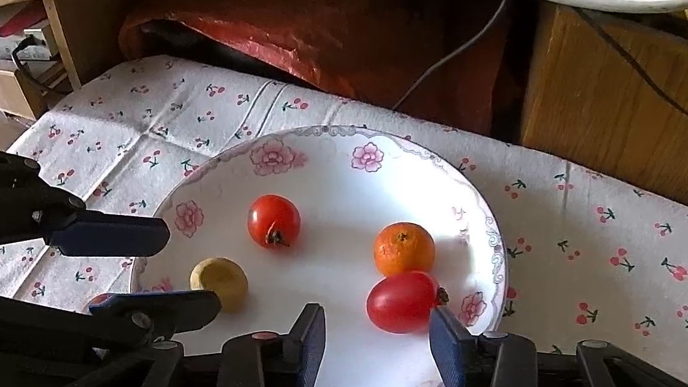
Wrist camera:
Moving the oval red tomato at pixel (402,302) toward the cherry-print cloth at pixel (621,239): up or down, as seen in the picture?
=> up
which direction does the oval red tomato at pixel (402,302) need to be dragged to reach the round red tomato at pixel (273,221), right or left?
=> left
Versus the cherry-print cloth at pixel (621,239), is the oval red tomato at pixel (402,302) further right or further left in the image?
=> left
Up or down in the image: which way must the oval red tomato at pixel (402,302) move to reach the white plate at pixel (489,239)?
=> up
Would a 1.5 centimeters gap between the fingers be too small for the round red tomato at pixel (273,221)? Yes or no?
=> yes
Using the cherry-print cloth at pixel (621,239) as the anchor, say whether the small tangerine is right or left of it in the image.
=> left
